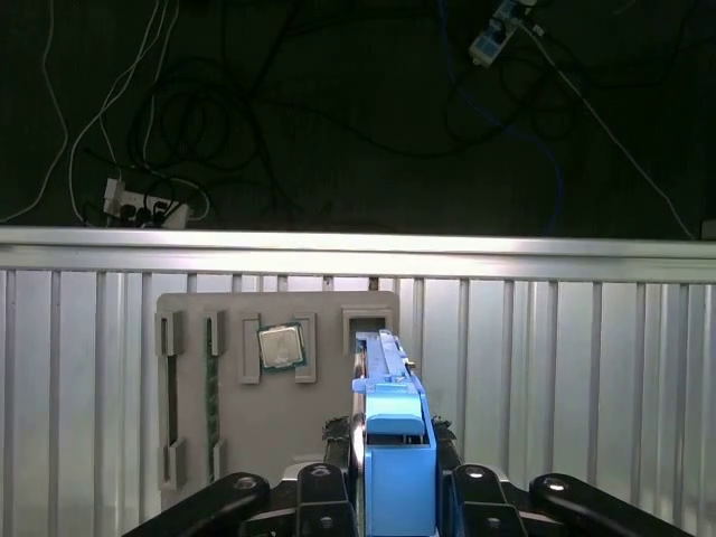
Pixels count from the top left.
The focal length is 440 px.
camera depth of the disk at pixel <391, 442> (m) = 0.134
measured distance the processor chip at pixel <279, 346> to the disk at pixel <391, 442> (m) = 0.242
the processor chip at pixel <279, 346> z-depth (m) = 0.365
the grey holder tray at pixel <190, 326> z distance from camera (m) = 0.374
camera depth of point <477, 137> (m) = 1.196
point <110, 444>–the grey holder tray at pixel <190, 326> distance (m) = 0.130
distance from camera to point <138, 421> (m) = 0.383
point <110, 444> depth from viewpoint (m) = 0.383
